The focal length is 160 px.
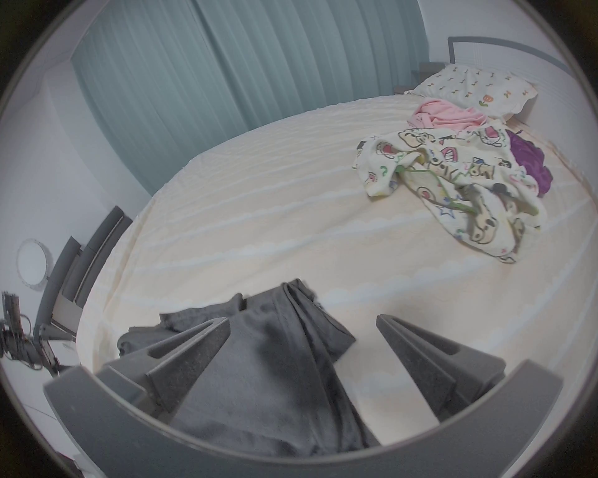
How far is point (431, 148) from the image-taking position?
0.557 ft

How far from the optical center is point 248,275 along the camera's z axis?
0.191 metres

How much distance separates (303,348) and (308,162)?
340mm

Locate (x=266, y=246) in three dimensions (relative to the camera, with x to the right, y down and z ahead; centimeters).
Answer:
(-4.2, 1.0, 21.2)

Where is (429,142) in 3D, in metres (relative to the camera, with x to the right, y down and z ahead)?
(0.195, -0.143, 0.175)

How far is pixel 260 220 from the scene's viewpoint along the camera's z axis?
25.1 cm

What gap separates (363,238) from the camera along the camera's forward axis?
17.5 centimetres

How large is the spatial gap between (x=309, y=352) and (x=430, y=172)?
224 millimetres

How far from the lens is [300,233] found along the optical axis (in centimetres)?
20.8

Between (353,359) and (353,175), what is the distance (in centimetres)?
25.9

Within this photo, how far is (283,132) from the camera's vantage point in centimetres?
60.9

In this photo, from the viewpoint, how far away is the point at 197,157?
40.43 inches

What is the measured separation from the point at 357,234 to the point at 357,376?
14.0 cm

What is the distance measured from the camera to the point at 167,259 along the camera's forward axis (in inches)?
10.84

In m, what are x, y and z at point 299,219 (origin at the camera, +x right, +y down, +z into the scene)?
(0.001, -0.027, 0.226)

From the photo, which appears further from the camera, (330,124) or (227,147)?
(227,147)

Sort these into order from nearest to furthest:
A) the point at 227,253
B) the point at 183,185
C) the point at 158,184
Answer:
the point at 227,253 → the point at 183,185 → the point at 158,184

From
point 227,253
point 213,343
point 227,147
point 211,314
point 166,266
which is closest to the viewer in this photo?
point 213,343

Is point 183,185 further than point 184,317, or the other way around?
point 183,185

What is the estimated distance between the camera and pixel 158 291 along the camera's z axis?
224 mm

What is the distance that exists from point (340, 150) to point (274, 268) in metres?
0.303

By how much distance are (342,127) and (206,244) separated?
51.6 centimetres

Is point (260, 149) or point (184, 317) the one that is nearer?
point (184, 317)
